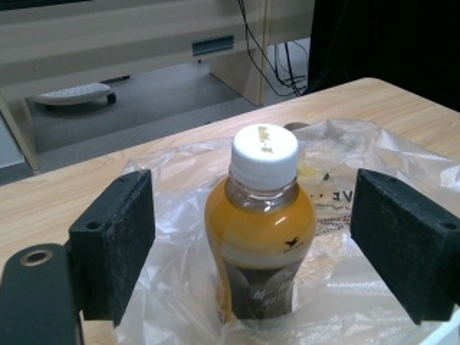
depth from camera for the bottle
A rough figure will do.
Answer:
It's about 14 centimeters away.
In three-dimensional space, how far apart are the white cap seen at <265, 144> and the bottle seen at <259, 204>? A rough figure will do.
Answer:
Just about 3 centimeters.
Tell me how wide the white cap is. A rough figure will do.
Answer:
Around 3 centimeters across.
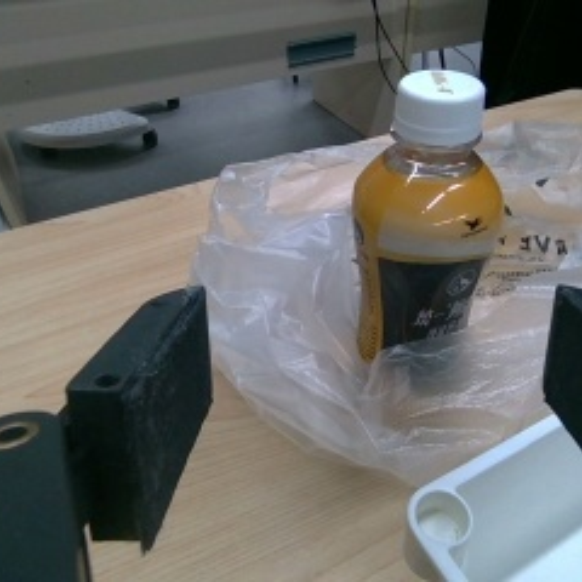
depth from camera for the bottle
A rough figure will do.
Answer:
It's about 18 centimeters away.
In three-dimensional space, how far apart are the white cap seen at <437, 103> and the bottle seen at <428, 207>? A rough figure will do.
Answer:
Just about 3 centimeters.
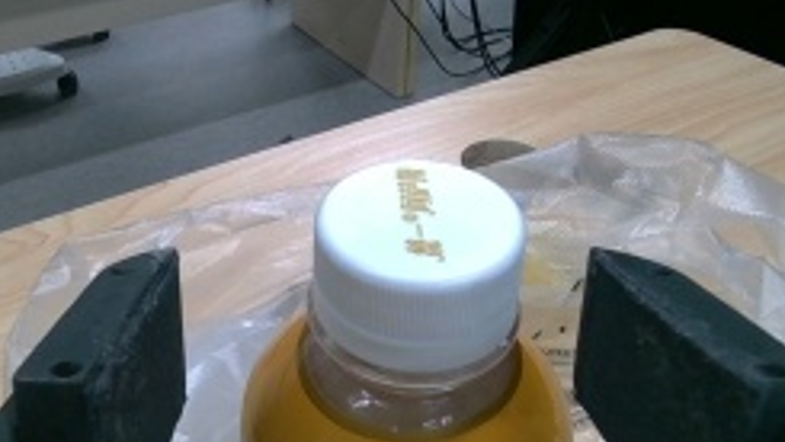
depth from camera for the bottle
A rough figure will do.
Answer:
It's about 10 centimeters away.
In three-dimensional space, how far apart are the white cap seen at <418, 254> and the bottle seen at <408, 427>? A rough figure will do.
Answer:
Just about 3 centimeters.
